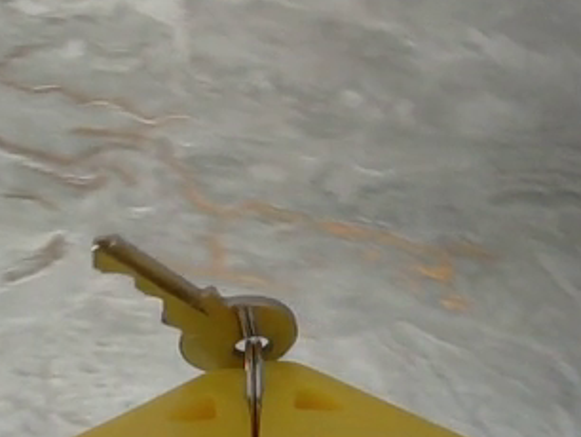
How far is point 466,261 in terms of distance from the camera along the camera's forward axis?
0.152m

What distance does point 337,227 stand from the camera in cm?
16.1

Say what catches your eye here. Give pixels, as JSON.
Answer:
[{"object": "key", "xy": [187, 304]}]

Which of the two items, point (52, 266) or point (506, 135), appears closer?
point (506, 135)

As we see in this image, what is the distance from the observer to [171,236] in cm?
17.7

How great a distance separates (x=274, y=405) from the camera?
0.083 m

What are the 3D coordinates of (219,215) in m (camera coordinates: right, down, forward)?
(-0.016, -0.001, 0.171)

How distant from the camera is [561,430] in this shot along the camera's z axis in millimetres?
150

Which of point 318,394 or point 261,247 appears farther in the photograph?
point 261,247

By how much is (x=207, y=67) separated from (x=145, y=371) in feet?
0.246

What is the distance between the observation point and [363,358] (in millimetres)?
163

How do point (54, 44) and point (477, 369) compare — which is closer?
point (477, 369)

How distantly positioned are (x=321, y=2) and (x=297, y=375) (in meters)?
0.092

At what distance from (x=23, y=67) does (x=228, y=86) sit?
0.198 ft

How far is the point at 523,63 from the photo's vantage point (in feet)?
0.466

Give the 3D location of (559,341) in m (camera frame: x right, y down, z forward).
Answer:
(0.051, 0.023, 0.147)

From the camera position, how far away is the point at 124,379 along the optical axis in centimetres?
18.6

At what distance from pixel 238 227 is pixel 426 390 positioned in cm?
5.2
